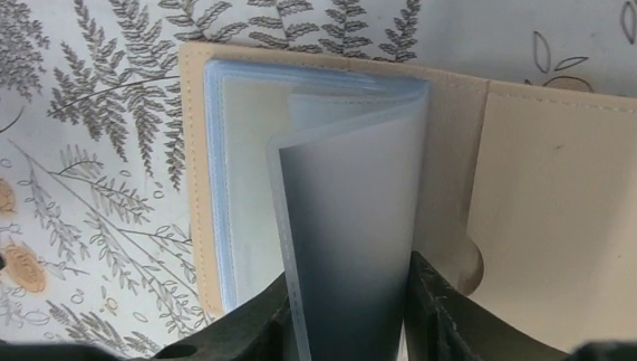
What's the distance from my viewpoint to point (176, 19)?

Roughly 164mm.

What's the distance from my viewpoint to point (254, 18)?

Roughly 152mm.

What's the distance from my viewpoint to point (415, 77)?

Roughly 135mm.

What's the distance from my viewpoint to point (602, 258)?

Roughly 124mm.

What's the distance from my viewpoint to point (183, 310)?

Roughly 213mm.

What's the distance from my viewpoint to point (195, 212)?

Roughly 187mm.

